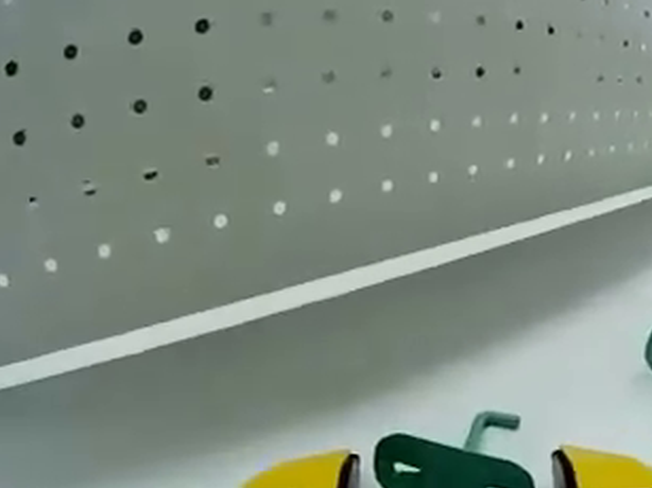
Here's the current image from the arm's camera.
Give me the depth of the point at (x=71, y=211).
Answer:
0.158 meters from the camera.
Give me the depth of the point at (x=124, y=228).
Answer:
0.170 meters from the camera.
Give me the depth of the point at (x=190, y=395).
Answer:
0.163 meters from the camera.
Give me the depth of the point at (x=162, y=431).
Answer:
0.147 meters from the camera.
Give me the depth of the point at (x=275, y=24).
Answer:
0.160 meters from the camera.
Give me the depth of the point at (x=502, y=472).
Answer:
0.095 meters from the camera.
